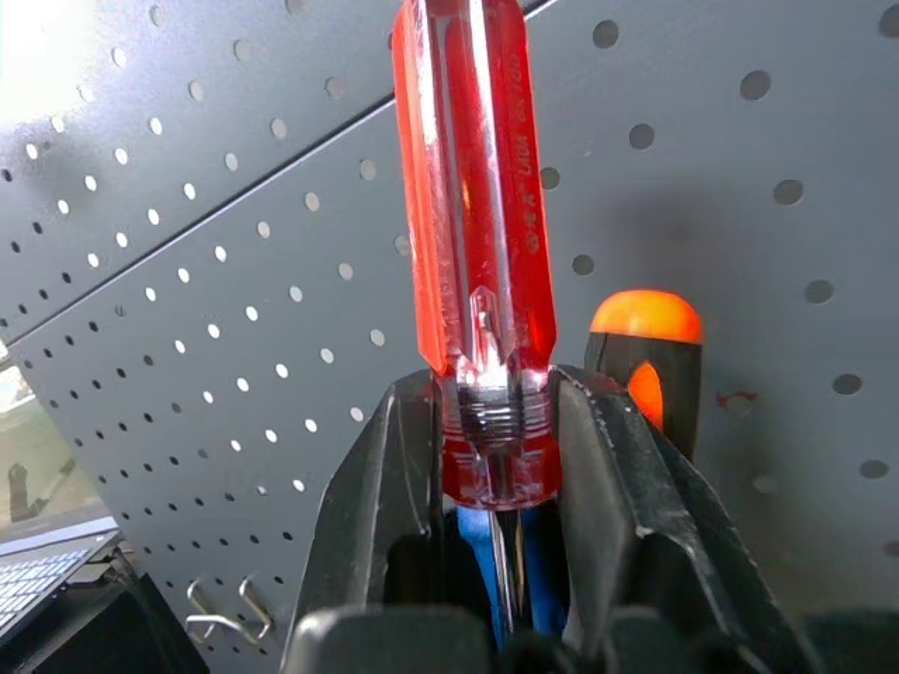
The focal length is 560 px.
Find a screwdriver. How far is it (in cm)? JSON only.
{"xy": [485, 319], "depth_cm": 8.7}
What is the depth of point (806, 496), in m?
0.142
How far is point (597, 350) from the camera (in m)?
0.109
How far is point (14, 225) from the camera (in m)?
0.249
